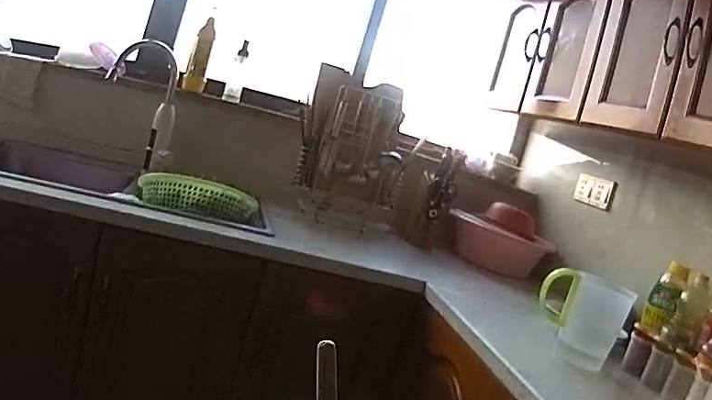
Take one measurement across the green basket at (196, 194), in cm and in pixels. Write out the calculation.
Real span ≈ 29.7 cm
Edge pixels: (137, 184), (258, 211)
Span in the image = sqrt((258 - 137)^2 + (211 - 184)^2) = 124 px
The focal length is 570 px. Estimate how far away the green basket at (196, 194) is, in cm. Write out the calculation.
Depth = focal length * real span / span in the image = 570 * 29.7 / 124 = 136.5 cm
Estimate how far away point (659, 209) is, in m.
1.334
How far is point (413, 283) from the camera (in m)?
1.269
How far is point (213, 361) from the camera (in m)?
1.238
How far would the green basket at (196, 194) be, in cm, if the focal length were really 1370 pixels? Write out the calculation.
Depth = focal length * real span / span in the image = 1370 * 29.7 / 124 = 328.1 cm
